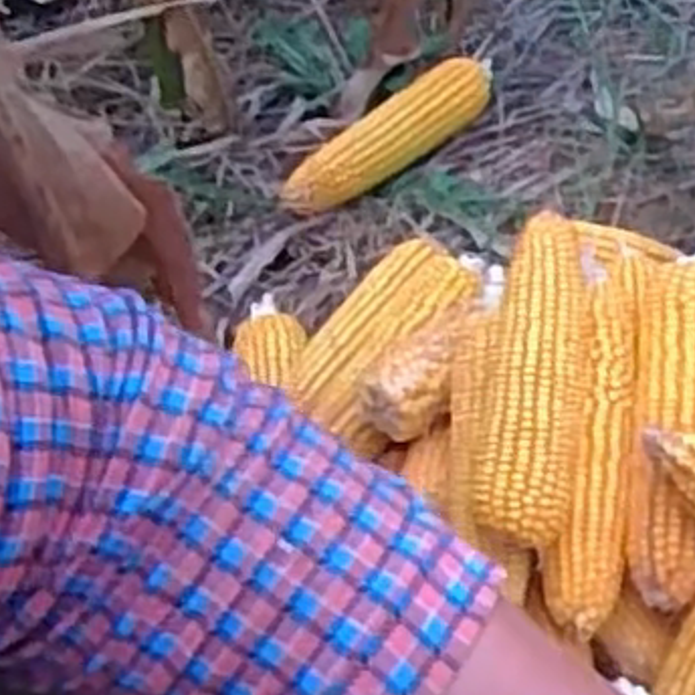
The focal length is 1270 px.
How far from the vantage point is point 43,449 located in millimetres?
347

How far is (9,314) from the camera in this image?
351mm

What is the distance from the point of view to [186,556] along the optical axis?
1.160ft

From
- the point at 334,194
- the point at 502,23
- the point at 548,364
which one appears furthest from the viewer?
the point at 502,23

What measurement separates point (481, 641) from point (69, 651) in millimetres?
114

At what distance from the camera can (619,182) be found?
3.477ft

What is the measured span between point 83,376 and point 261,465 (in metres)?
0.054

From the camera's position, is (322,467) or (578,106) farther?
(578,106)

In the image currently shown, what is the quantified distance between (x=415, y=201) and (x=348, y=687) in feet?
2.514

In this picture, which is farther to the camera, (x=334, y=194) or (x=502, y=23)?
(x=502, y=23)

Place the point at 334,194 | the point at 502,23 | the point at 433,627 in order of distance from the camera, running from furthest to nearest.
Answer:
1. the point at 502,23
2. the point at 334,194
3. the point at 433,627

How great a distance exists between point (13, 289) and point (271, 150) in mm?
794

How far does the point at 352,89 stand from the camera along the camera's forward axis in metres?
1.163

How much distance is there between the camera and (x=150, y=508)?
35.5 cm

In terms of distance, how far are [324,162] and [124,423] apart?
0.747m

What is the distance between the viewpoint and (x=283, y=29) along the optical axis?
125.1 centimetres

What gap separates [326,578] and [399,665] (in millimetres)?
30

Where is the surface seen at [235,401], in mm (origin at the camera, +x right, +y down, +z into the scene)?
(-32, 15, 375)

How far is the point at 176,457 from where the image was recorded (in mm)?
359

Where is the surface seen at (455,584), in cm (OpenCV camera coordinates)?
(3.1, 6.6, 36.1)

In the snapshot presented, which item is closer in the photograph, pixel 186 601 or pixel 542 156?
pixel 186 601

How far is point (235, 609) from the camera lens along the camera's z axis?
0.352m

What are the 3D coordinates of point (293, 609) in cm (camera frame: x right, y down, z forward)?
(-1.4, 7.0, 35.1)
